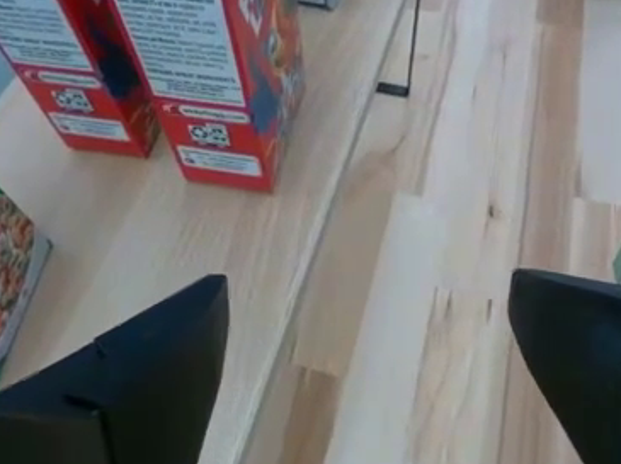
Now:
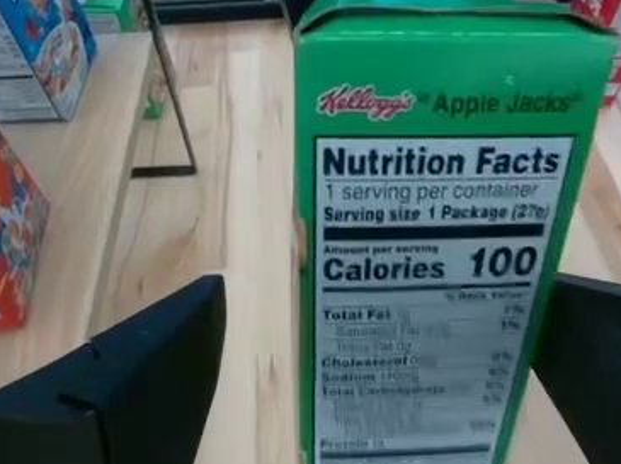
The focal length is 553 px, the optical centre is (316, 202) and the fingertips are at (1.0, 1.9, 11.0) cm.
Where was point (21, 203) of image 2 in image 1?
[293, 75]
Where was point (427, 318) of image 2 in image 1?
out of view
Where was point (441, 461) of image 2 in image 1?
out of view
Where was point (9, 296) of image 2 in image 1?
[271, 158]
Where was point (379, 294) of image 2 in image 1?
out of view
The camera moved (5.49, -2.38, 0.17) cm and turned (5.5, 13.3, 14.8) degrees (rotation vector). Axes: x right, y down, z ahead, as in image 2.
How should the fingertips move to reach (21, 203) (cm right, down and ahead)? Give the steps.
Same point in image 1: (293, 75)
Lens distortion: small
Without the rotation = (293, 75) rotated by (-5.5, -13.3, -14.8) degrees = (137, 152)
Disparity in x = 137 - 21 = 116 px
Pixels from centre = 137 - 316 = -179 px
Depth = (focal length * move right - pixels from centre * move ahead) / disparity = (553 * 5.49 - (-179) * 0.17) / 116 = (3035.97 - (-30.43)) / 116 = 3066.4 / 116 = 26.4 cm
Right of the camera: about -14.2 cm
Down from the camera: about 0.0 cm
Offset = (right, down, depth) - fingertips = (-14.2, 0.0, 26.4) - (1.0, 1.9, 11.0) = (-15.2, -1.9, 15.4) cm
Would closing now pinch that exact spot? no
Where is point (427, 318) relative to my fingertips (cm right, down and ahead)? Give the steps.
Same point in image 1: out of view, so can't triangulate
Depth by eye: about 9.4 cm
Right of the camera = (x - centre x) * depth / focal length = (427 - 316) * 9.4 / 553 = 1.9 cm
Down from the camera = (y - centre y) * depth / focal length = (318 - 202) * 9.4 / 553 = 2.0 cm
Offset = (right, down, depth) - fingertips = (1.9, 2.0, 9.4) - (1.0, 1.9, 11.0) = (0.9, 0.1, -1.6) cm
Would closing now pinch that exact spot? yes
